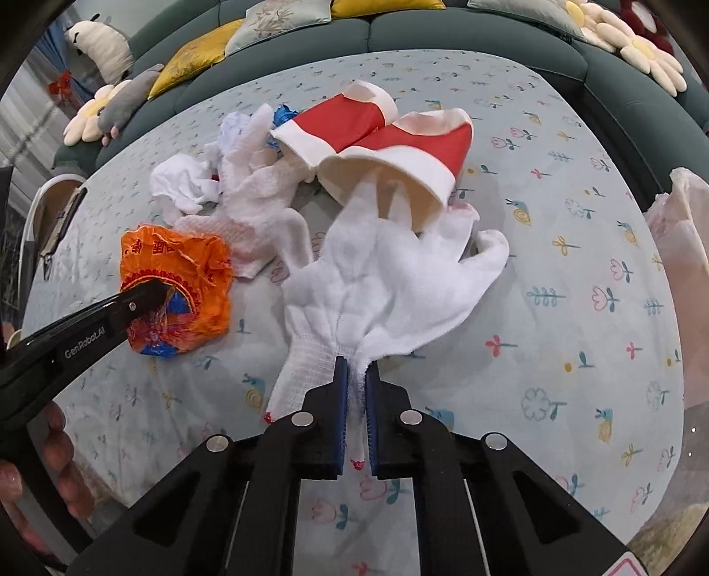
The distance between the lens and pixel 372,374 is 10.5 cm.
Going straight from pixel 172,195 to pixel 372,374 covers 22.2 cm.
The camera sees pixel 522,363 at a depth of 11.3 cm.
Pixel 325,502 and pixel 323,156 differ in depth, and the closer of them is pixel 325,502.
In this image, the depth of pixel 299,160 is roughly 16.0 cm.
From where the picture was taken, pixel 153,453 is about 13.0 cm away.
The photo places pixel 172,195 at a depth of 18.9 cm.
